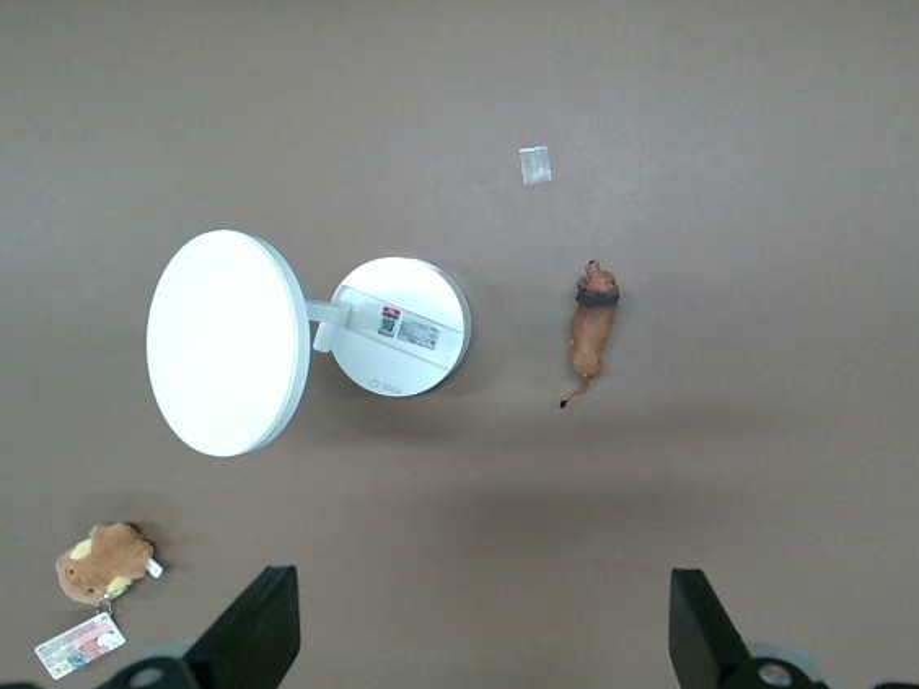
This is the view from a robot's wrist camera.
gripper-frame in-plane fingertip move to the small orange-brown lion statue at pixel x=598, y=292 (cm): 6 right and 7 up
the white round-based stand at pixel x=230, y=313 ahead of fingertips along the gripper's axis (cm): 16
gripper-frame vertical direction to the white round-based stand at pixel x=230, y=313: up
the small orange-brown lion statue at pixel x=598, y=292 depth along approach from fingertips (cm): 32
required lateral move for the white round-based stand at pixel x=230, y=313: left
